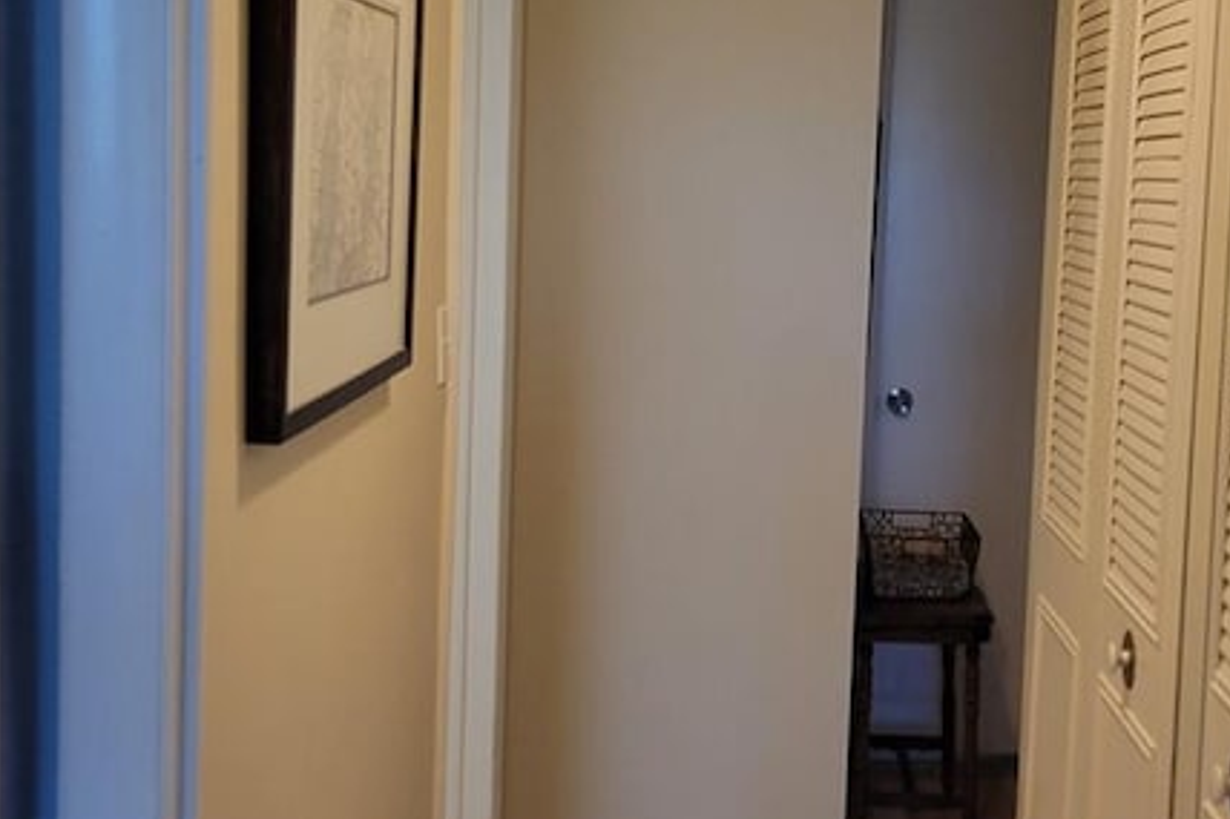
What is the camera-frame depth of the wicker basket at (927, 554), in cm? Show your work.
Edge pixels: (860, 554), (980, 554)
Physical size across the line of sight ≈ 28.7 cm
Apparent size = 980 - 860 = 120 px
Focal length ≈ 1650 px
Depth = focal length × physical size / apparent size = 1650 × 28.7 / 120 = 394.6 cm
